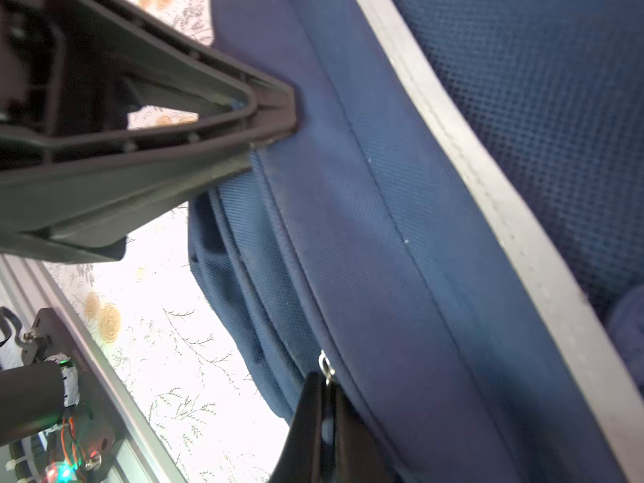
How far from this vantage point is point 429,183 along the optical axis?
0.223 feet

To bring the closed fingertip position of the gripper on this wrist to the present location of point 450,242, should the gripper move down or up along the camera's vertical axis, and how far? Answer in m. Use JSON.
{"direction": "up", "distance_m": 0.048}

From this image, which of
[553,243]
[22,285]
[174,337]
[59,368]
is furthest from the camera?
[22,285]

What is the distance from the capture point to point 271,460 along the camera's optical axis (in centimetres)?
20.0

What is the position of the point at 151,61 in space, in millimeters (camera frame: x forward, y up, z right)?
(81, 50, -50)

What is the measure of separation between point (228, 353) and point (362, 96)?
0.703 feet

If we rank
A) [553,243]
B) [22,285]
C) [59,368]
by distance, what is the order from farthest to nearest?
[22,285], [59,368], [553,243]

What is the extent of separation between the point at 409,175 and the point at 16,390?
390mm

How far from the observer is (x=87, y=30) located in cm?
7.5

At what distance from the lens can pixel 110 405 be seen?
0.279 meters

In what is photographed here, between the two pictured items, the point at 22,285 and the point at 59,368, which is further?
the point at 22,285

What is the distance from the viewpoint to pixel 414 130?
0.070 meters

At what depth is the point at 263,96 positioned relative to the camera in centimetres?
8.1

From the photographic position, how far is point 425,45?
2.94 inches

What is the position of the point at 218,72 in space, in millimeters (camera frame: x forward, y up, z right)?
(79, 46, -30)

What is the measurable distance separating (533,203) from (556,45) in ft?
0.110

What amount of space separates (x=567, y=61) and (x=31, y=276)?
55.6cm

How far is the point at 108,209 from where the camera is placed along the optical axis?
0.082 meters

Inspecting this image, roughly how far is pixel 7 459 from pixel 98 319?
0.145 m

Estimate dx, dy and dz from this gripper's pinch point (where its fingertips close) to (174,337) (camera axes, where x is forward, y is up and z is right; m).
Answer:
(0.159, -0.034, -0.137)

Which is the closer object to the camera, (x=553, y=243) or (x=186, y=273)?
(x=553, y=243)

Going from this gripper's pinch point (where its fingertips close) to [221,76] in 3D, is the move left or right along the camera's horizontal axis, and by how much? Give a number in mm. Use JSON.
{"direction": "left", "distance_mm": 31}

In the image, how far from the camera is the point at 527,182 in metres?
0.059

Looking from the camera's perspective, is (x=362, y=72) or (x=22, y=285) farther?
(x=22, y=285)

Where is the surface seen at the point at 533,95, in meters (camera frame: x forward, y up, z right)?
(0.058, 0.031, 0.047)

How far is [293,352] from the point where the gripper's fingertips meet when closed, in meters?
0.019

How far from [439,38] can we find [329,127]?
0.037 meters
